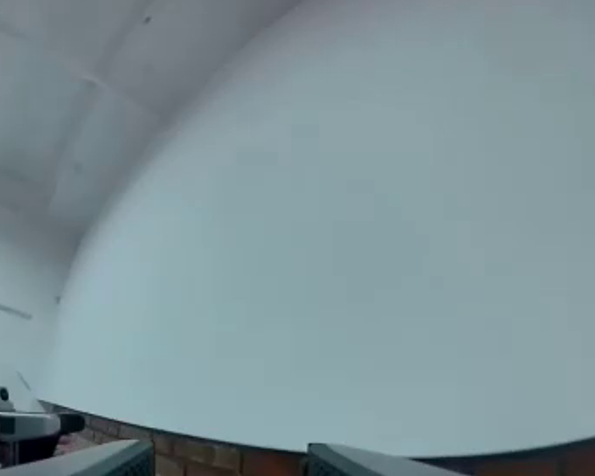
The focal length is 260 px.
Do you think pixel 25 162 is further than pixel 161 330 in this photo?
Yes

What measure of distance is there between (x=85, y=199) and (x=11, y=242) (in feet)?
2.904

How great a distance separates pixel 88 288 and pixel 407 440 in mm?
1443

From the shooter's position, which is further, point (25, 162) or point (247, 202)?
point (25, 162)

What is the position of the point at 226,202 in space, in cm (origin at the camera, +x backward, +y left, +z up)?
(-55.2, 14.7, 7.9)

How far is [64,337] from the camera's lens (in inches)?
41.00

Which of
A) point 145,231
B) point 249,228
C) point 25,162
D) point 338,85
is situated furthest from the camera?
point 25,162

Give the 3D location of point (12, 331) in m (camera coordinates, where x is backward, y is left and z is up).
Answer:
(-1.266, 2.335, -0.634)

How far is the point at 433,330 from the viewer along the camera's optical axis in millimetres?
224

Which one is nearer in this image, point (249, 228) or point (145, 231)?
point (249, 228)

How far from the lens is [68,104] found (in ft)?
4.372

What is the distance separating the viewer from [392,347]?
0.768ft

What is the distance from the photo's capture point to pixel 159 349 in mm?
440

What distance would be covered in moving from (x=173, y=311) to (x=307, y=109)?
0.501 meters

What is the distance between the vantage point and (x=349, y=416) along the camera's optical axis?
8.44 inches

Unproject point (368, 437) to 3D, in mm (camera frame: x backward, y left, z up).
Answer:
(-195, -74, -174)

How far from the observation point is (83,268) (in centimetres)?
137.1

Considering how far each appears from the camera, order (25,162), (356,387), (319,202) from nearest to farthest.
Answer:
(356,387), (319,202), (25,162)

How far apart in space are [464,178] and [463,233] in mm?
71

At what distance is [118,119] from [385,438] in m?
2.031

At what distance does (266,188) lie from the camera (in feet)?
1.606

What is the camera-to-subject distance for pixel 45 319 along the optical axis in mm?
1545

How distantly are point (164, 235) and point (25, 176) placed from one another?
2246mm
